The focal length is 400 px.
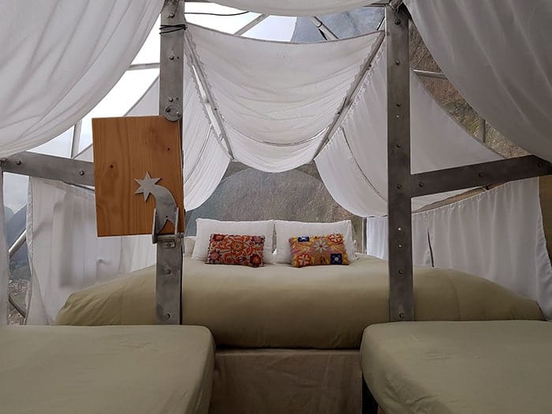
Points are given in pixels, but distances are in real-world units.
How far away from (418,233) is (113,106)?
2.46m

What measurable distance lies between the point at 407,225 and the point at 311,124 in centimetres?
152

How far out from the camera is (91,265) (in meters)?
2.15

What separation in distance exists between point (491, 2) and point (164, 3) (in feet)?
3.95

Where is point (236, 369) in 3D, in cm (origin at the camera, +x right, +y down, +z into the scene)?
(-16, 66, 163)

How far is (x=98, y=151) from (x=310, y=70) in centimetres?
120

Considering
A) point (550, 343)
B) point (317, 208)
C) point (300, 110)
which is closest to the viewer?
point (550, 343)

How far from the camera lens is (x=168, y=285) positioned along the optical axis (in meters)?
1.59

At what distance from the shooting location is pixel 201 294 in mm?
1655

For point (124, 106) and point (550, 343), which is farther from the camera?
point (124, 106)

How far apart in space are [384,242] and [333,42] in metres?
2.33

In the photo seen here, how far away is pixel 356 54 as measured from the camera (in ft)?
6.93

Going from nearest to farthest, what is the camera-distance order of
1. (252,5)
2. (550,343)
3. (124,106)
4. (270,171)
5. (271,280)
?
(550,343) → (252,5) → (271,280) → (124,106) → (270,171)

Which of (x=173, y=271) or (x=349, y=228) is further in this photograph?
(x=349, y=228)

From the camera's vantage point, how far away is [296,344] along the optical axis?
1663 mm

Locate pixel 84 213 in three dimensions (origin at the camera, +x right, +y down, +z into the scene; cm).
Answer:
(-102, 3, 212)

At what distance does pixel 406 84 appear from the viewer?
5.48 feet

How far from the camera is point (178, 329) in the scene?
1.42 meters

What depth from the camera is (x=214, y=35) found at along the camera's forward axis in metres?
1.92

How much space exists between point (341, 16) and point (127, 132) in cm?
477

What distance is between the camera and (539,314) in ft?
5.63

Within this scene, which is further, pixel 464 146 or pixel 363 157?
pixel 363 157

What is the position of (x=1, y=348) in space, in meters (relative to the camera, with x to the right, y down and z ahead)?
(-0.81, 0.42, 1.17)
